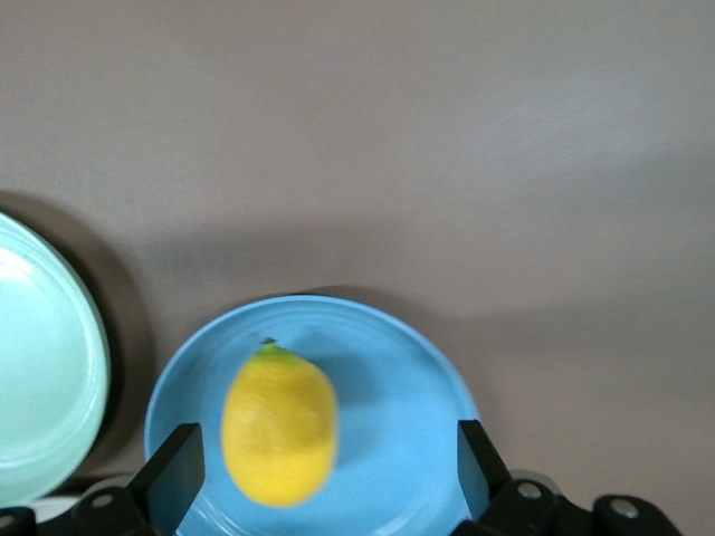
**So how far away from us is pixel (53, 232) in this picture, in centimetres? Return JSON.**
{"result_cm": 26.1}

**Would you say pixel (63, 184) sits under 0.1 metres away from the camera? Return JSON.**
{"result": false}

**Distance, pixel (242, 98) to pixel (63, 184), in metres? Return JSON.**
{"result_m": 0.121}

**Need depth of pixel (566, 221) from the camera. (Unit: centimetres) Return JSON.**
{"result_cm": 24.6}

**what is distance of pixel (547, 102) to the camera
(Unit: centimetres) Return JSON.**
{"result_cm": 23.6}

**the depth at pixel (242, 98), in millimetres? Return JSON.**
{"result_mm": 243}

